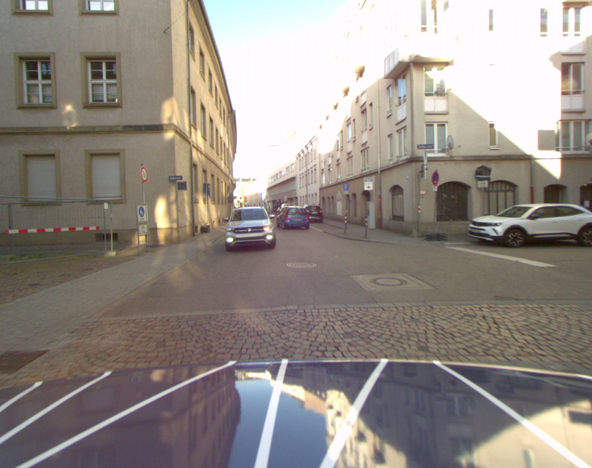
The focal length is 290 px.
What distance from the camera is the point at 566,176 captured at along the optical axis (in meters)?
14.0

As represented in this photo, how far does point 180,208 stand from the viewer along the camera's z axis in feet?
43.8

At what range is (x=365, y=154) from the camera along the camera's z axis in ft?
65.8

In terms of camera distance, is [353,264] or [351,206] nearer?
[353,264]

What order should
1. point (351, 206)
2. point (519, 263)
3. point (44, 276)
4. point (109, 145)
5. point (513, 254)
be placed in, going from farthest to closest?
1. point (351, 206)
2. point (109, 145)
3. point (513, 254)
4. point (519, 263)
5. point (44, 276)

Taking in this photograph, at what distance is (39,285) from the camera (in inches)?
259

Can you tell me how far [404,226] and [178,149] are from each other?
37.3ft

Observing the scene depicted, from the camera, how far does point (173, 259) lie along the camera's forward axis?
9962 millimetres

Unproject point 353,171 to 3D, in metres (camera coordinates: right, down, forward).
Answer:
(4.33, -4.73, 22.12)

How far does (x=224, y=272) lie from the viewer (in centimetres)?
762

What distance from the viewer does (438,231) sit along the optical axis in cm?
1374

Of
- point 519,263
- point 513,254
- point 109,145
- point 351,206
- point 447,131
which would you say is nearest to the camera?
point 519,263

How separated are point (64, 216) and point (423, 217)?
16.0 meters

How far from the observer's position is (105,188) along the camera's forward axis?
13.0 m

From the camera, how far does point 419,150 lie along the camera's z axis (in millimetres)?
11830

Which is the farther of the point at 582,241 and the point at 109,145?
the point at 109,145

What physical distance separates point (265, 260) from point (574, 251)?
11.0 meters

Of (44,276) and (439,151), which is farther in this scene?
(439,151)

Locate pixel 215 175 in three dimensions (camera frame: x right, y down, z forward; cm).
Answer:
(-640, -467, 2282)

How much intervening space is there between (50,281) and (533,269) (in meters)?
11.7

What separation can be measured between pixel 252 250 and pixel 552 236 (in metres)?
10.6

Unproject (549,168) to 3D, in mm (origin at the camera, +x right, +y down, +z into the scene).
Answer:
(11680, -3050, 13856)

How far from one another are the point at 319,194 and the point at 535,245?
85.0ft
